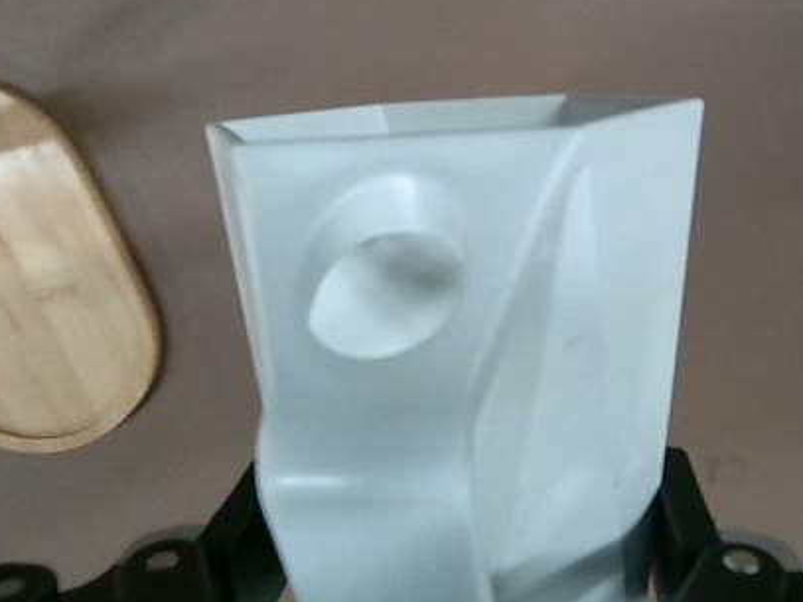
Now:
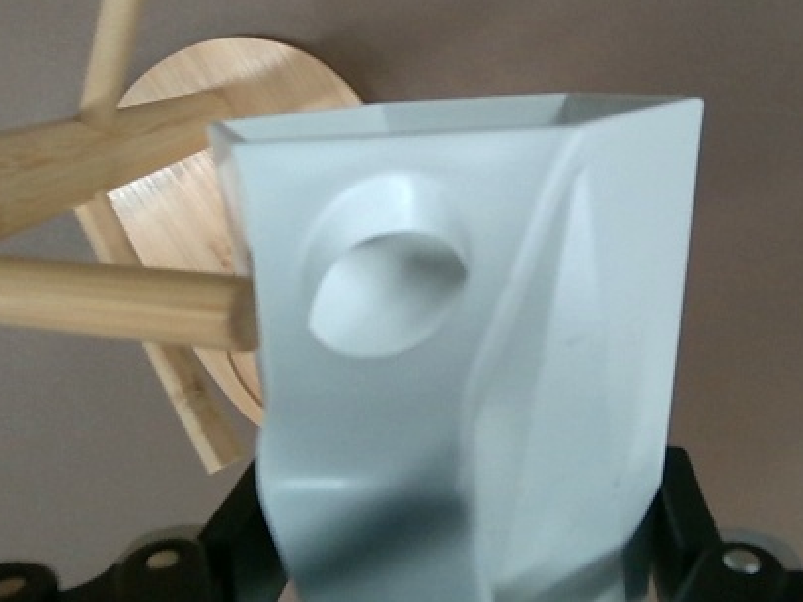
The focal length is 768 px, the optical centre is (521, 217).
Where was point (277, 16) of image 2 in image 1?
[9, 68]
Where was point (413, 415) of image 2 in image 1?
moved
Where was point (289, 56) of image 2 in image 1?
[8, 104]
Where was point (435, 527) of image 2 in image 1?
moved
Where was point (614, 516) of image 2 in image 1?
moved
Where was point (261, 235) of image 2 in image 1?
moved
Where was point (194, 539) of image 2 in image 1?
on the gripper
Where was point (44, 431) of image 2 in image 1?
out of view
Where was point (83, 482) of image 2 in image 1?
out of view
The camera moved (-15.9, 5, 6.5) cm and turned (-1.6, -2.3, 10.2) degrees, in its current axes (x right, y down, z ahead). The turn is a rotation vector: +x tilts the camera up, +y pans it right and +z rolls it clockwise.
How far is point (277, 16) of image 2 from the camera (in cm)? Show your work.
Match in image 1: (9, 68)
Lens distortion: small
Without the rotation = (9, 68) rotated by (1.6, 2.3, -10.2) degrees = (31, 138)
Parallax in x = 31 − 277 = -246 px
Pixels from centre = 31 − 521 = -490 px
Depth = (focal length × move right − pixels from centre × move ahead) ÷ parallax = (768 × (-15.9) − (-490) × 6.5) ÷ (-246) = (-12211.2 − (-3185)) ÷ (-246) = -9026.2 ÷ (-246) = 36.7 cm
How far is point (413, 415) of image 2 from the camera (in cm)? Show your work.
Match in image 1: it moved, so can't triangulate
Depth by eye ≈ 9.8 cm
